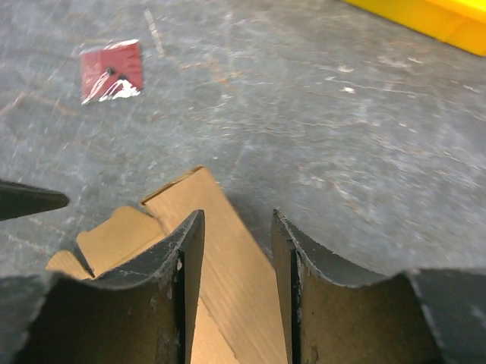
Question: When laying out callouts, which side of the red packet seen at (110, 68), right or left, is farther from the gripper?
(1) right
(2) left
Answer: 2

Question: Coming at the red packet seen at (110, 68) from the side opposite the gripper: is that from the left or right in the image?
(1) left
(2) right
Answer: 1

